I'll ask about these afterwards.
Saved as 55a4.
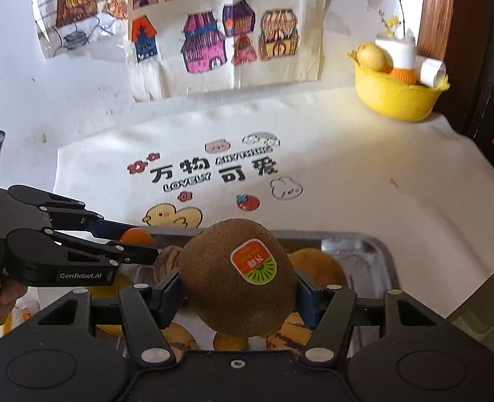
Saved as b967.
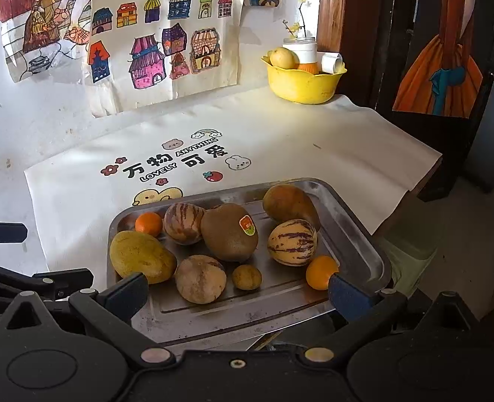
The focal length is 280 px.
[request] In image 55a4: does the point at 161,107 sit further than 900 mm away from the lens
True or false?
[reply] False.
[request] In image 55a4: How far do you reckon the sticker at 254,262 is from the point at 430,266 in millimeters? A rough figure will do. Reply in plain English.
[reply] It comes to 254 mm.
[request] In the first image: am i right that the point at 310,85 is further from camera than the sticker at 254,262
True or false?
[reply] True.
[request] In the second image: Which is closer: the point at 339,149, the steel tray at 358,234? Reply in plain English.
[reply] The nearer one is the steel tray at 358,234.
